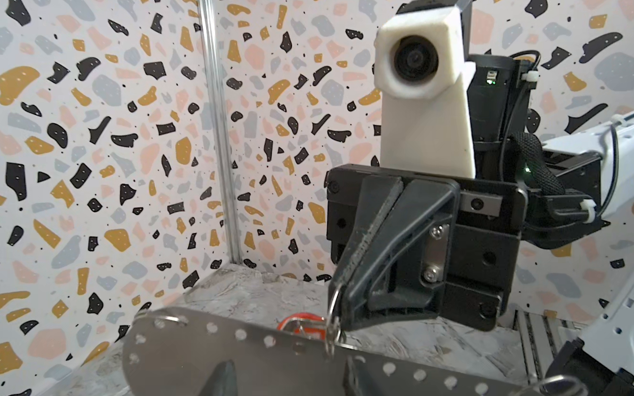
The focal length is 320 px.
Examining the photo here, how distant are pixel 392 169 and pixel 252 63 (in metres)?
0.744

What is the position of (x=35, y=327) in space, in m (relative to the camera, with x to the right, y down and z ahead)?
(-0.497, 0.212, 0.524)

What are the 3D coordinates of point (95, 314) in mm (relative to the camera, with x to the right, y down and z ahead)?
(-454, 221, 619)

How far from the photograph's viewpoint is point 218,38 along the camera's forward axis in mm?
844

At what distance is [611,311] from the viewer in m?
0.378

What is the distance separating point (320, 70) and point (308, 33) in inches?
3.37

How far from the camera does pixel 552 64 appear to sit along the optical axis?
60.7 centimetres

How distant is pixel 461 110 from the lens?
0.160 m

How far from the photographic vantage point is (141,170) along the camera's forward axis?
692 mm

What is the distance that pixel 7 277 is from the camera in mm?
484

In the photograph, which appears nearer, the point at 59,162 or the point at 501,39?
the point at 59,162

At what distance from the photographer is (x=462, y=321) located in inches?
6.67

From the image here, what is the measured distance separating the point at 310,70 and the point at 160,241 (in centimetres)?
53.4

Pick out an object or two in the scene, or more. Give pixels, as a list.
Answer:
- keyring (333, 327)

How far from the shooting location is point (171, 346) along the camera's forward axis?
11.1cm

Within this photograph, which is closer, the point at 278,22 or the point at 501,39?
the point at 501,39

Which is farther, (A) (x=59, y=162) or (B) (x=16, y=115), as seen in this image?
(A) (x=59, y=162)

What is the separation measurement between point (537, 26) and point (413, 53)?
24.31 inches
